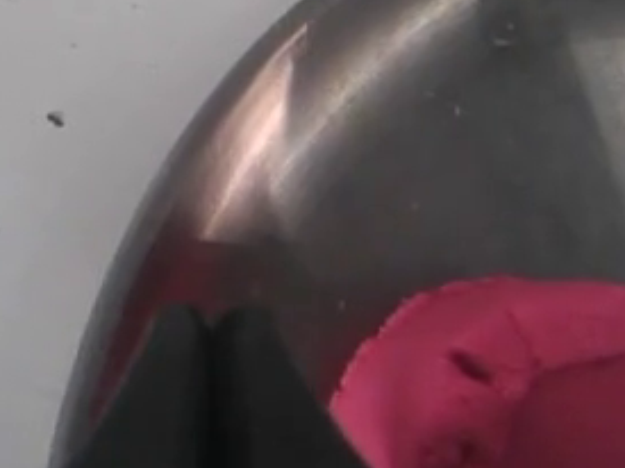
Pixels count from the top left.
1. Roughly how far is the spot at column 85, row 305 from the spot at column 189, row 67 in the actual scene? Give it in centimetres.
Around 4.6 centimetres.
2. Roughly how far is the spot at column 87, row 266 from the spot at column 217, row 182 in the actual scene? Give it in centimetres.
Around 2.4 centimetres.
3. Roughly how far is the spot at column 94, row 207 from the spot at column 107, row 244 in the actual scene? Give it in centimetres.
Around 0.6 centimetres.
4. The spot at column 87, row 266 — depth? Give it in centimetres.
Estimated at 17.5 centimetres.
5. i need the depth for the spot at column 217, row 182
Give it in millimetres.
Close to 176 millimetres.
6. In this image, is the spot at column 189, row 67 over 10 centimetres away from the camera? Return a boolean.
true
